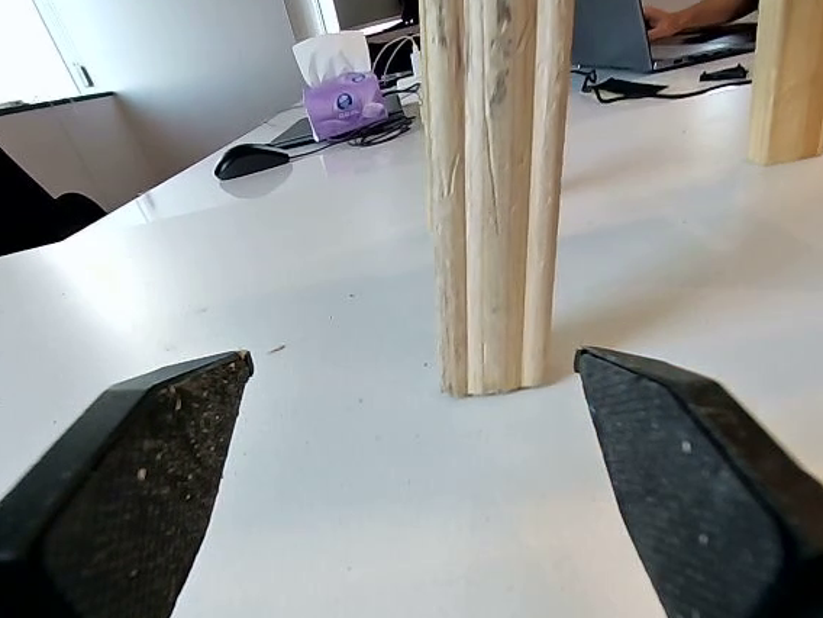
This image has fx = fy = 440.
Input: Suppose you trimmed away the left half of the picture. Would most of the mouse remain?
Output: no
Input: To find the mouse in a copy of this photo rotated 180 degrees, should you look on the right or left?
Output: right
